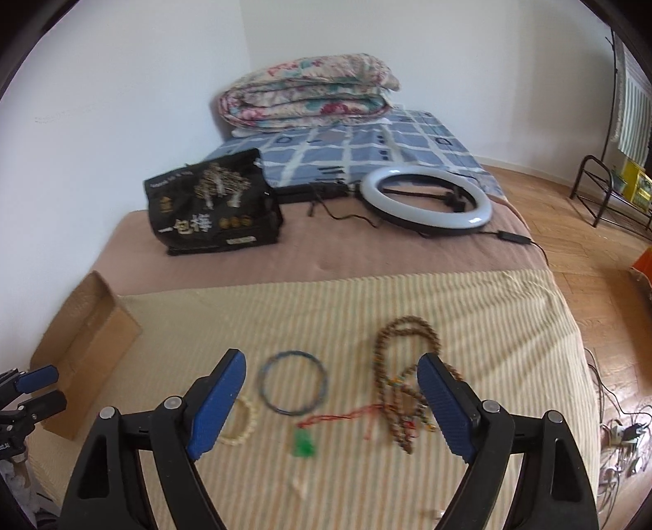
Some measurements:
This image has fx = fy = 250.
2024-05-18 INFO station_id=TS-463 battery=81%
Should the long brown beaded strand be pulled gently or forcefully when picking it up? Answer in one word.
Gently

The point at 399,374 — depth? Use cm.
22.7

Checking: how far is the folded quilt @ 306,93 from my camera right now? Use cm.
86.0

How much further from the camera does the point at 214,345 appear to be than the point at 528,387? Use cm.
8.7

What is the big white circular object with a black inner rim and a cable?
A ring light

If you measured straight from the folded quilt @ 306,93 to the point at 528,387 with a ruler, what would you get? Use cm.
111.2

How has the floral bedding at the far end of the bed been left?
Folded in a pile

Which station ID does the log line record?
The log line records station ID TS-463.

